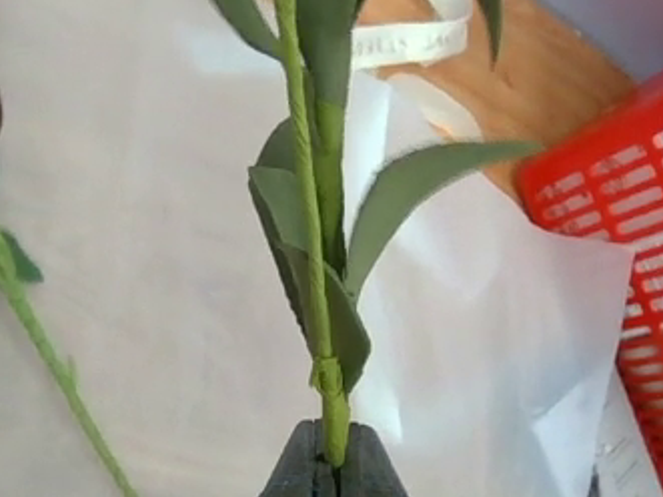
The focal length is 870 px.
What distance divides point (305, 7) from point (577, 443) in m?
0.486

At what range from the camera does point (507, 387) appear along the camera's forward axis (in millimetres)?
535

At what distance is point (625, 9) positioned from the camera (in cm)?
75.1

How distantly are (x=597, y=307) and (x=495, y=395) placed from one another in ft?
0.361

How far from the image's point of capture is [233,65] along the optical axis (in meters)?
0.487

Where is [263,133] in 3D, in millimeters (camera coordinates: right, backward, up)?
(-37, -487, 62)

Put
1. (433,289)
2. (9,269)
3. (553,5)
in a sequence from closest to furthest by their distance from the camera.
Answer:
(9,269) < (433,289) < (553,5)

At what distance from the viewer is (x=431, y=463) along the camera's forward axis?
1.596 feet

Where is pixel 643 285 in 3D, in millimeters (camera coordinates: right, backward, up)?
(213, -586, -26)

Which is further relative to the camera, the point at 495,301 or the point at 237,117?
the point at 495,301

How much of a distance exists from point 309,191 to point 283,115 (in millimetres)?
385

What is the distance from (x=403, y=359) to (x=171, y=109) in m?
0.188

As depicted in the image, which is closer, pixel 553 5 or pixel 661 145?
pixel 661 145

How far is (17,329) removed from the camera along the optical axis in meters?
0.368

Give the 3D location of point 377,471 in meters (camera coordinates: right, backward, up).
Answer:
(0.006, -0.116, -0.031)

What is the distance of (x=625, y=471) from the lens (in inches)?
23.00

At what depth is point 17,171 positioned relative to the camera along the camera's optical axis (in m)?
0.387

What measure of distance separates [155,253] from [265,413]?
3.86 inches

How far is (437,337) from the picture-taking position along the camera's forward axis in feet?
1.693

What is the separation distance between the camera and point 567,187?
60.1 cm

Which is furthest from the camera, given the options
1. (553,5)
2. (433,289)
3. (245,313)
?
(553,5)

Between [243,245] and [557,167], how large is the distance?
252 mm

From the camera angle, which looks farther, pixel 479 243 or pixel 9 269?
pixel 479 243
